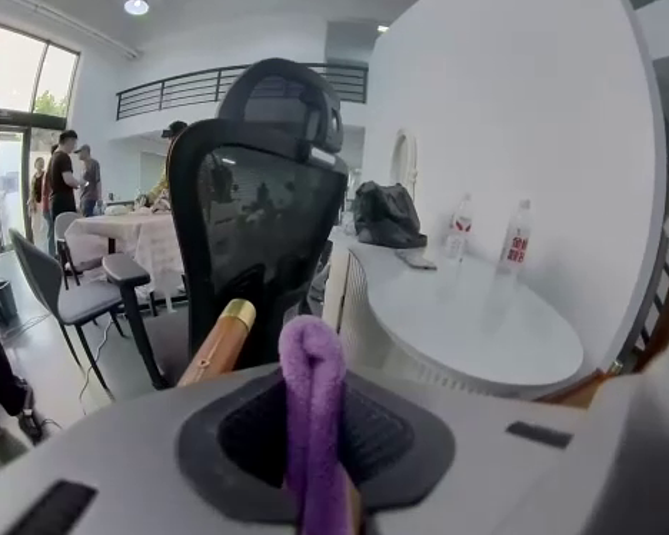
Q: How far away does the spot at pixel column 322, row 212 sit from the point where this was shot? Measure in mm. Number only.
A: 554
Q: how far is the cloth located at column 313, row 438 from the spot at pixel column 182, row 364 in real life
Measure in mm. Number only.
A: 603
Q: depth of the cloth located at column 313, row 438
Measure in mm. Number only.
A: 85
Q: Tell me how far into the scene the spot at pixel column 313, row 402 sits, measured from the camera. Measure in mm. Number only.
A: 87
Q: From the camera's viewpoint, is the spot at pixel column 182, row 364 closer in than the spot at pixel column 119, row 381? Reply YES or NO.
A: YES.
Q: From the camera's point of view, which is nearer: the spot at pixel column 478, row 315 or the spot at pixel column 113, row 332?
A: spot at pixel column 478, row 315
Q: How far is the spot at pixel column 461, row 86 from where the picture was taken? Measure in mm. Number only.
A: 850
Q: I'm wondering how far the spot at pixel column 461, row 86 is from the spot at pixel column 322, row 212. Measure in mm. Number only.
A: 1106
